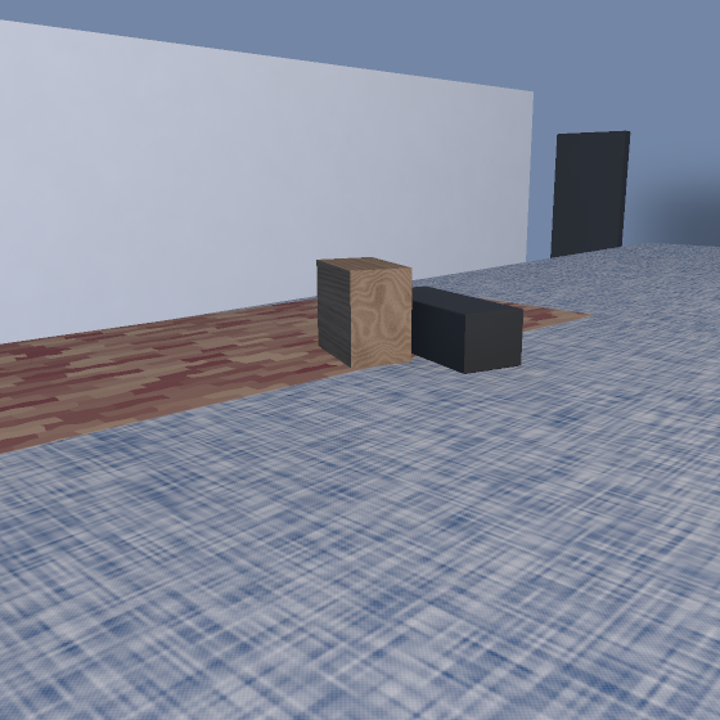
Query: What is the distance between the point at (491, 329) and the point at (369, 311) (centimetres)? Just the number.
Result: 9
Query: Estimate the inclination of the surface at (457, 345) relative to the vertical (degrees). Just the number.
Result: 0
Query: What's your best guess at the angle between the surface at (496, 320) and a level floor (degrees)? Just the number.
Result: 90
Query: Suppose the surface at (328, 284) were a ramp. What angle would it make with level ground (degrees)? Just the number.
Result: 90
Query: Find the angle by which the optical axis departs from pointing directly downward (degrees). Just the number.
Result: 76
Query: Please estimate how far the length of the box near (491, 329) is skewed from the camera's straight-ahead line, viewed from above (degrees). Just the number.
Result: 27
